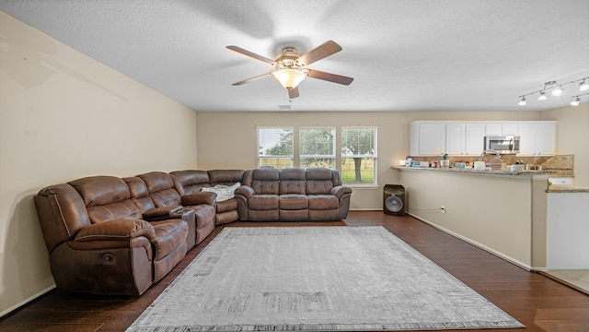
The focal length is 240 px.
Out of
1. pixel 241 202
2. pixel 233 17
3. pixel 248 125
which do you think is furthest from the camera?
pixel 248 125

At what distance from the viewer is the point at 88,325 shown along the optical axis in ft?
6.01

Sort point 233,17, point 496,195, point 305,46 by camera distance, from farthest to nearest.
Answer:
point 496,195, point 305,46, point 233,17

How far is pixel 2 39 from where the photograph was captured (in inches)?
78.3

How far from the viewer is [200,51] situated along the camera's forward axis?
2.64 meters

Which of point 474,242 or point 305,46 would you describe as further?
point 474,242

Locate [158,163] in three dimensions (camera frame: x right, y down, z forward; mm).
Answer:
(-2458, -42, 4352)

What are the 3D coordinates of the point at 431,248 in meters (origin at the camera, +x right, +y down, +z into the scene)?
(1.90, 1.15, 3.34)

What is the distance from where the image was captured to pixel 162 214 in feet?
9.86

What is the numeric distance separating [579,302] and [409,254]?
1409mm

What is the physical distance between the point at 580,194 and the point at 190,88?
536 cm

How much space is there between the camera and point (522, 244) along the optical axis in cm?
280

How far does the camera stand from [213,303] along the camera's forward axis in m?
2.06

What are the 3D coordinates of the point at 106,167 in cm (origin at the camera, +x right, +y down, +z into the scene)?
(-243, 2, 310)

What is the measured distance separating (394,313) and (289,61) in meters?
2.48

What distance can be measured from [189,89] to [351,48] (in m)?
2.87

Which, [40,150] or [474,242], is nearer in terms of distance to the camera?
[40,150]

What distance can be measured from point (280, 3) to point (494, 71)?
318 cm

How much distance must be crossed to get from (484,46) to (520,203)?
1846mm

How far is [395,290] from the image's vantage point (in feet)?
7.35

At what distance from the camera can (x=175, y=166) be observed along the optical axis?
195 inches

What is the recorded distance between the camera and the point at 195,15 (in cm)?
200
